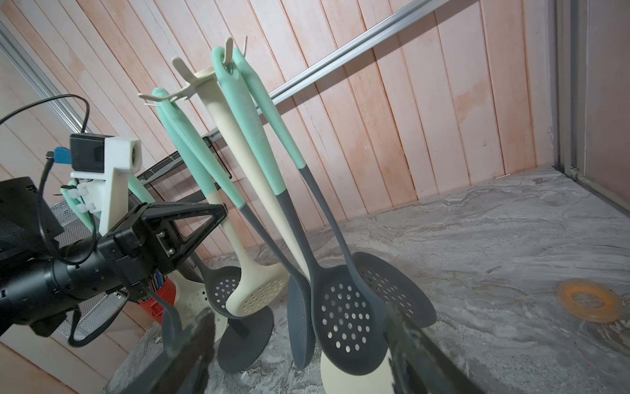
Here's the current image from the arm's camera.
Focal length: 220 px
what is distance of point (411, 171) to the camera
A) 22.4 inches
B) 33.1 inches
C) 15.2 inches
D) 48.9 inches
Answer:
A)
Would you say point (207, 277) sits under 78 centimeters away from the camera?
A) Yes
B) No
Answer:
A)
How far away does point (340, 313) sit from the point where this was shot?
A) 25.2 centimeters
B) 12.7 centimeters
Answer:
A)
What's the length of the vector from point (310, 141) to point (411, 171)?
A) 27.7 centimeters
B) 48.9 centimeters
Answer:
A)
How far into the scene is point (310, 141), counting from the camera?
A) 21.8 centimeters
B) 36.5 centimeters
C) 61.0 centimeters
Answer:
C)
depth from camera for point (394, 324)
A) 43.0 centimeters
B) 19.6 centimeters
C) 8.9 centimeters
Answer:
C)
